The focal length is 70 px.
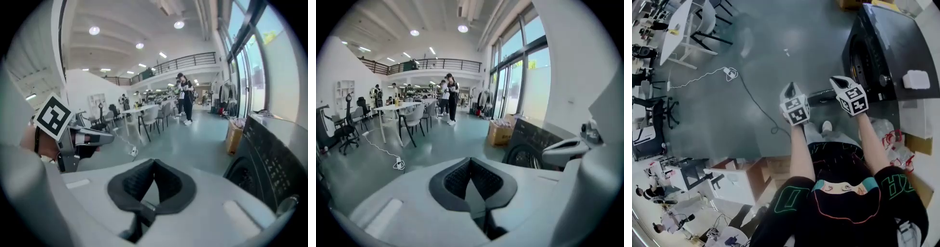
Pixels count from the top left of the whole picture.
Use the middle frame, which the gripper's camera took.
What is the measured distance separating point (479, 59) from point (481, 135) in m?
5.368

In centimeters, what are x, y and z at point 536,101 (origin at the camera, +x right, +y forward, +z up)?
(154.1, 130.9, 49.6)

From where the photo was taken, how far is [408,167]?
0.748 meters

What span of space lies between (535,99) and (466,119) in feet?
8.563

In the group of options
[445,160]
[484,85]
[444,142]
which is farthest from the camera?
[484,85]

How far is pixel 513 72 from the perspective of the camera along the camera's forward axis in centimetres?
203.7

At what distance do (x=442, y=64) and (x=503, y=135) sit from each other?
224.61 inches

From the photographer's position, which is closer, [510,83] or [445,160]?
[445,160]

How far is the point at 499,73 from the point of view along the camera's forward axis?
2.876 metres

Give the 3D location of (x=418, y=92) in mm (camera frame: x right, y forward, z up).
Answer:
(-3976, 4639, 2334)

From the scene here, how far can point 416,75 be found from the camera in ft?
12.876

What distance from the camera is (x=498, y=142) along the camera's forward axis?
1.519m

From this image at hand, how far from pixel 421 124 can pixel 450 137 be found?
4.216ft

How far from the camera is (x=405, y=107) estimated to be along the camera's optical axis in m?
1.097

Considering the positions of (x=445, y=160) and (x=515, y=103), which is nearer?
(x=445, y=160)

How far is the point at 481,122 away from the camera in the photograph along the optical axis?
313.5 cm

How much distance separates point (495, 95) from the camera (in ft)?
10.663
